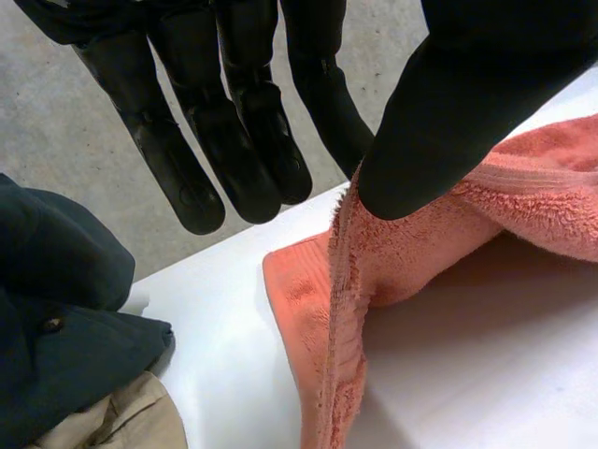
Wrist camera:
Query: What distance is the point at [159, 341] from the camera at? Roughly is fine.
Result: Around 32 cm.
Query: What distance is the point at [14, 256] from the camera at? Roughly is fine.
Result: Around 25 cm.
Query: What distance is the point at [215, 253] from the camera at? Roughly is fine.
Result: Around 61 cm.
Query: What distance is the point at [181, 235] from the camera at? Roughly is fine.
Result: Around 66 cm.
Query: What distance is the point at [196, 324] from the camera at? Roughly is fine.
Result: Around 38 cm.
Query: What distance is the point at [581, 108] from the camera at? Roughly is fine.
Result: Around 58 cm.
